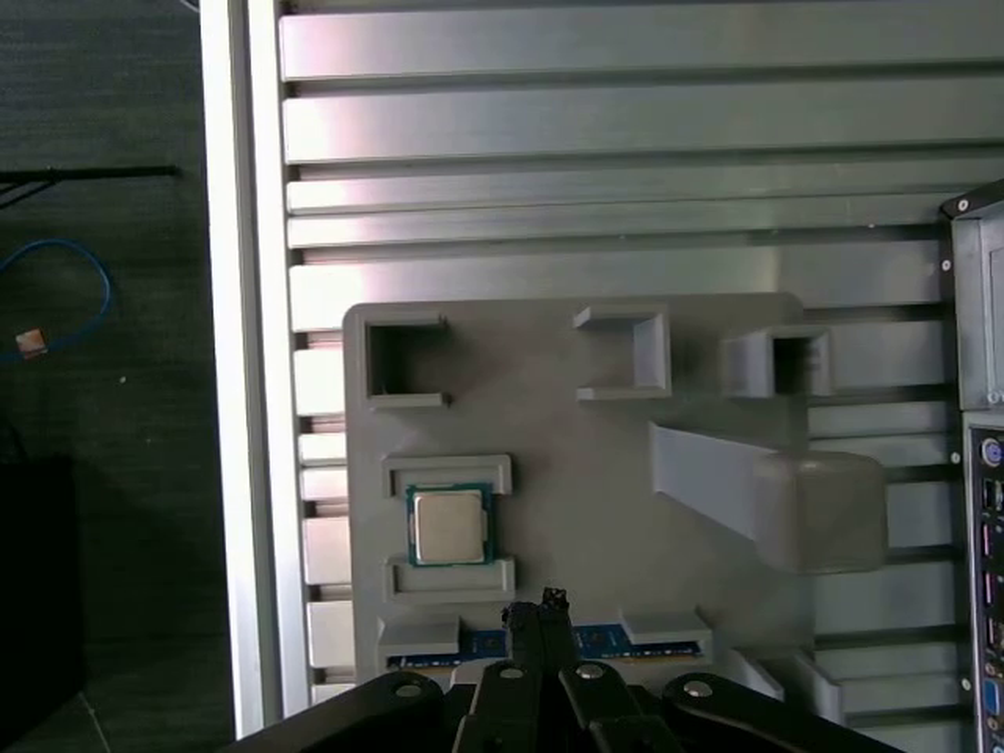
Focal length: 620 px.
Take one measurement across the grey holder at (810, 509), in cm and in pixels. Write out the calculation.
Physical size ≈ 2.8 cm
Edge pixels: (758, 551), (774, 449)
Size in the image = √((774 - 758)² + (551 - 449)²) = 103 px
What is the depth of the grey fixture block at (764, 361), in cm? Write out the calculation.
Physical size ≈ 4.6 cm
Edge pixels: (724, 364), (832, 358)
Size in the image = √((832 - 724)² + (364 - 358)²) = 108 px
Depth = focal length × physical size / size in the image = 620 × 4.6 / 108 = 26.4 cm
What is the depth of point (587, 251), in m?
0.300
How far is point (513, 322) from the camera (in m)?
0.291
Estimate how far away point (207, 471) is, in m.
1.141
